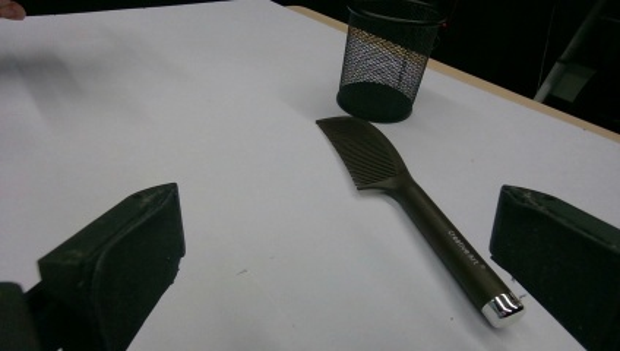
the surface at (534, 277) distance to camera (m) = 0.076
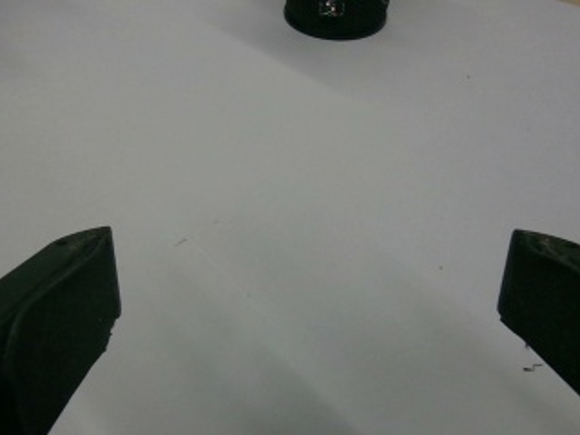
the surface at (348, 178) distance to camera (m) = 0.212
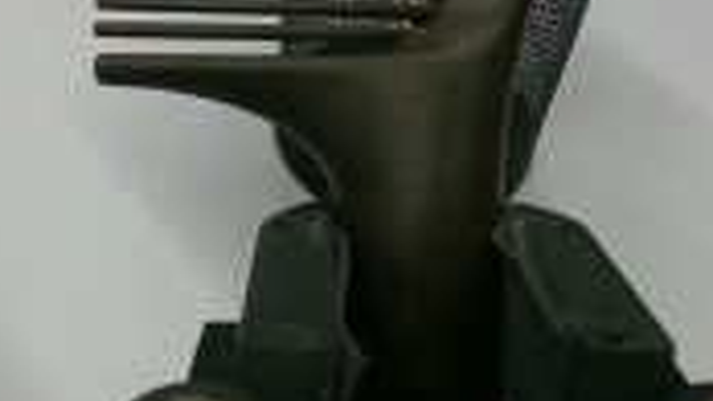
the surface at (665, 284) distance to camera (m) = 0.259
